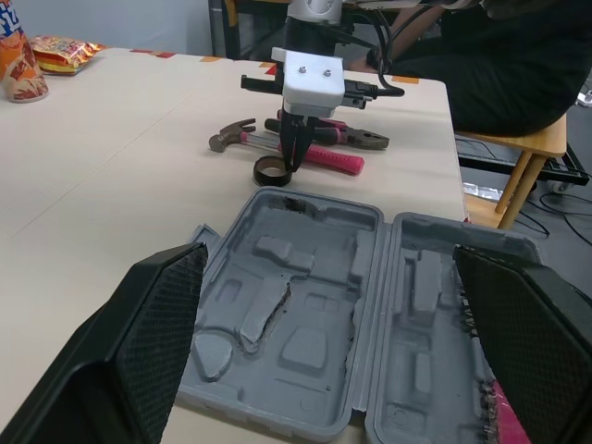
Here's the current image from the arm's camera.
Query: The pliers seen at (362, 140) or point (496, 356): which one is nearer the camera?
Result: Point (496, 356)
